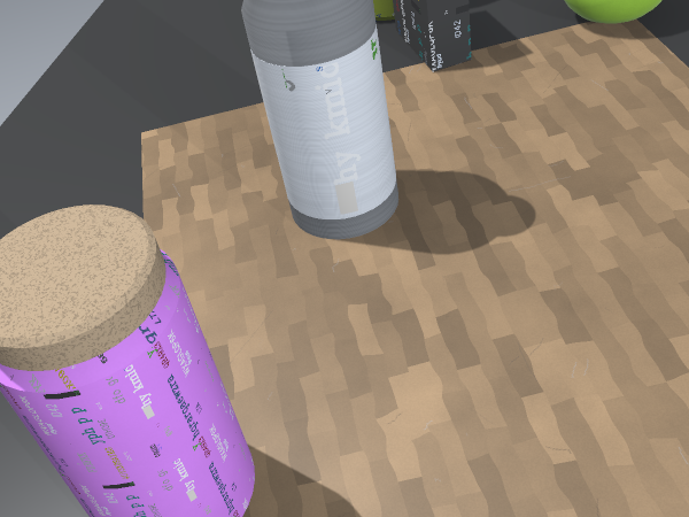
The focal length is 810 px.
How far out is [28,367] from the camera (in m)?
0.243

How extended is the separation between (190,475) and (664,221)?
0.921 feet

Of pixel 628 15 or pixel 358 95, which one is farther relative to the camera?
pixel 628 15

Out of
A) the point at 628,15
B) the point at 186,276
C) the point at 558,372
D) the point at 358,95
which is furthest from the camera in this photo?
the point at 628,15

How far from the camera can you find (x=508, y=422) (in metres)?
0.359

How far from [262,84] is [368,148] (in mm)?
64

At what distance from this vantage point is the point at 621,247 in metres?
0.424

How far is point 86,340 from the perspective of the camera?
0.240 m

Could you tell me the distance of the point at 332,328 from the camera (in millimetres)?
413

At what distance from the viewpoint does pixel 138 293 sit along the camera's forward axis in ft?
0.813

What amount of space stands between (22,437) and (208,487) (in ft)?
0.438

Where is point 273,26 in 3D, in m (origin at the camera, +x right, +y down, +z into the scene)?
(-0.033, -0.107, 0.373)

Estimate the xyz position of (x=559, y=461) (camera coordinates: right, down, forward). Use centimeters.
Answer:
(8.9, 8.4, 34.2)

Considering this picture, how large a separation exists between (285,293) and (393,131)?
15.1 cm

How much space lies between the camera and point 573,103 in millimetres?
520

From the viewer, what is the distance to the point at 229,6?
0.699m

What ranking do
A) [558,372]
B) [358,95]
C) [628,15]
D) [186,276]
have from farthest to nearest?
[628,15] → [186,276] → [358,95] → [558,372]

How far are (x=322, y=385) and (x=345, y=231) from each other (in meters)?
0.103

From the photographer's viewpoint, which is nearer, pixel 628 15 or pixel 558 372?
pixel 558 372

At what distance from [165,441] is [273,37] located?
19.5cm

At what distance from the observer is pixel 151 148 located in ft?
1.823

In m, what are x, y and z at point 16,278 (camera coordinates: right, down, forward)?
(-0.106, 0.007, 0.257)
